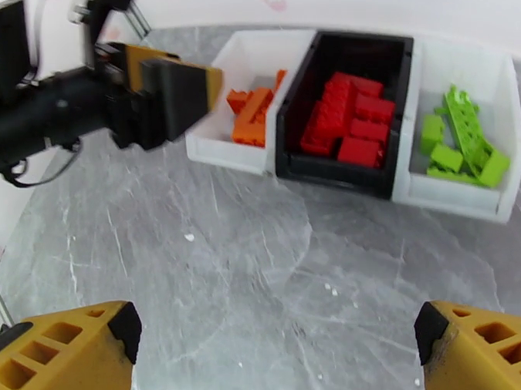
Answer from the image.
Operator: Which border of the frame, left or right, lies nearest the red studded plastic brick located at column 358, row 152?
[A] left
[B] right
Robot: B
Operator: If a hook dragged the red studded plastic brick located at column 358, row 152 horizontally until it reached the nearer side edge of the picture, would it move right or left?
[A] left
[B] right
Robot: B
